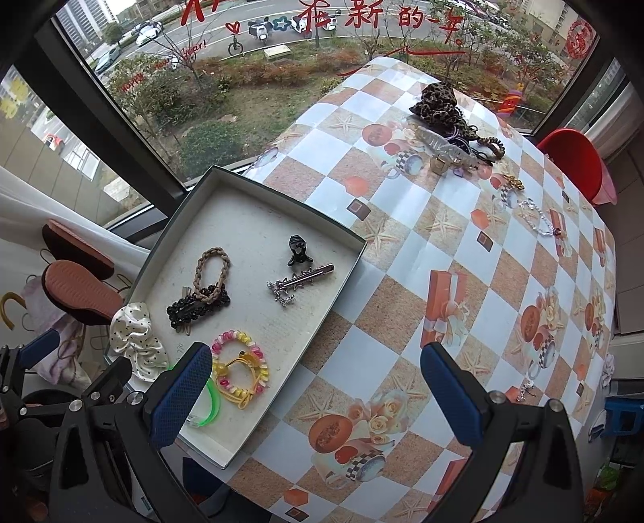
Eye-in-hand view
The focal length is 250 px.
Check the photo: how much farther is the surface at (409,111) than the surface at (477,367)? Reply in plain English.
9.1 cm more distance.

How far does the surface at (338,165) lie from the point of view of this shot? Reply in plain English.
The surface at (338,165) sits about 30.6 cm away.

Depth to the surface at (229,88), please. Reply in plain English.
Roughly 107.6 cm.

What depth would a depth sensor at the camera report for the surface at (417,183)? Reply in plain English.
30.1 cm.

